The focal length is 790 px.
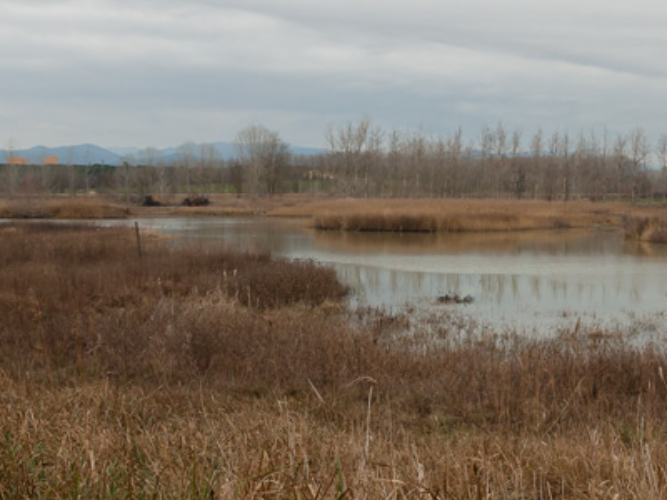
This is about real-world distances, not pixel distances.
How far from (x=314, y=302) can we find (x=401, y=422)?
839 centimetres

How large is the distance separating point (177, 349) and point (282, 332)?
5.41 ft

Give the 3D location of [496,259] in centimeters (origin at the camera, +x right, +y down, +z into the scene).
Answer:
(498, 29, 2377)

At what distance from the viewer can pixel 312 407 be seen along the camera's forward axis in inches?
277

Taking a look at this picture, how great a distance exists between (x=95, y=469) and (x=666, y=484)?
267 cm

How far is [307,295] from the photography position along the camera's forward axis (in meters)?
15.3

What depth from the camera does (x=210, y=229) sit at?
4159 centimetres

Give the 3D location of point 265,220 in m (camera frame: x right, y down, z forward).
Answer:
(-4.17, -1.87, 51.11)

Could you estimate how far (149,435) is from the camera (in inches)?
185

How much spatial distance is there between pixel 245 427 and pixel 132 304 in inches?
330

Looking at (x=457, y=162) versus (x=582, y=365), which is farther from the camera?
(x=457, y=162)

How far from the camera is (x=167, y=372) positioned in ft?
27.3

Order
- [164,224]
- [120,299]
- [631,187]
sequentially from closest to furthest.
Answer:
[120,299] → [164,224] → [631,187]

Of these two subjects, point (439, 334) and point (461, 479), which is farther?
point (439, 334)

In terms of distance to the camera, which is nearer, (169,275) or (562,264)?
(169,275)

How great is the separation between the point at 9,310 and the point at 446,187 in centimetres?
6617

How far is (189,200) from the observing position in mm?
73913

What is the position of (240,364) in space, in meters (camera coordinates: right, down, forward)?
(-0.97, 1.23, 8.77)

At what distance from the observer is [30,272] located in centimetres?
1529

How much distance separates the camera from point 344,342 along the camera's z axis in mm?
9876

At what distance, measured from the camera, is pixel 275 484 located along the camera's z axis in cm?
329

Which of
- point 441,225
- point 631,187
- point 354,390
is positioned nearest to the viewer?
point 354,390

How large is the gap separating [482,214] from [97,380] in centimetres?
3212
